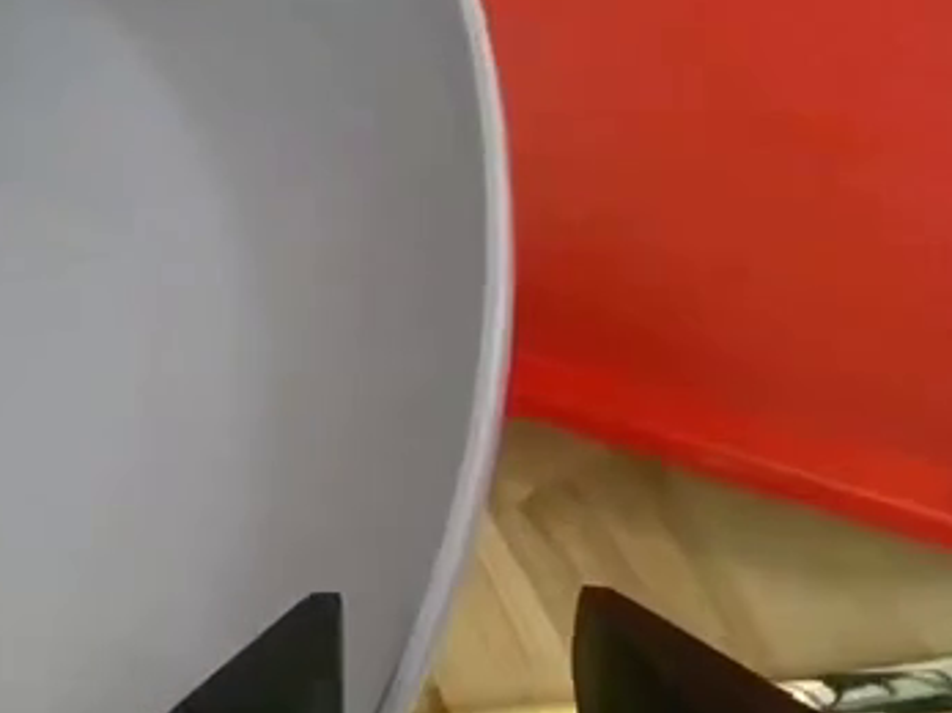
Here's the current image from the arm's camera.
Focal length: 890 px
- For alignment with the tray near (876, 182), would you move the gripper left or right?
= right
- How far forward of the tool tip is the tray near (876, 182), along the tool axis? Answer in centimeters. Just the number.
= 16.9
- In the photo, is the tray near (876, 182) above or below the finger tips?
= above
